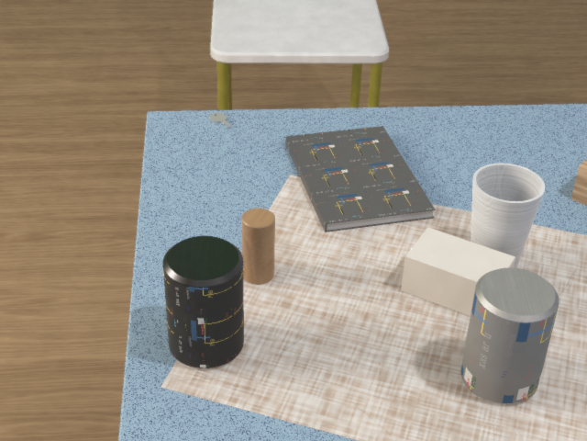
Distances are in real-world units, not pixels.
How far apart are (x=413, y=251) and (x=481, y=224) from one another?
0.079m

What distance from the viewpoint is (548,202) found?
1.160 meters

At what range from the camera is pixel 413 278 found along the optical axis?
3.284ft

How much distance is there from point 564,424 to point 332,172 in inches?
17.29

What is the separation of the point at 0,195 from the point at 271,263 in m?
1.770

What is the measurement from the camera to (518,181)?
3.377 feet

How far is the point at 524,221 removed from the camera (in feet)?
3.246

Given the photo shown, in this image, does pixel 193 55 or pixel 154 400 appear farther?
pixel 193 55

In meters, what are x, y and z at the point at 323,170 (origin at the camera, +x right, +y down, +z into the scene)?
(0.037, -0.062, 1.181)

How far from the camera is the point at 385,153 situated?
3.987 feet

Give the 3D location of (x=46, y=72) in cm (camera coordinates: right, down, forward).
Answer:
(-82.2, -49.3, 317.6)

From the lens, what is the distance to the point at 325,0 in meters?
2.570

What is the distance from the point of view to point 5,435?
1.925 metres

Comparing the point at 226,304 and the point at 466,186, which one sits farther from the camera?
the point at 466,186

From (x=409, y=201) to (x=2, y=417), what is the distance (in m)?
1.189

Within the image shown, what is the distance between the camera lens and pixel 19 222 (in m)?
2.500

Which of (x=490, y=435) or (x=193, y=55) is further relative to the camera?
(x=193, y=55)

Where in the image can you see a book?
(358, 179)

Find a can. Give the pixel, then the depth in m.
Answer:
(508, 334), 0.836 m
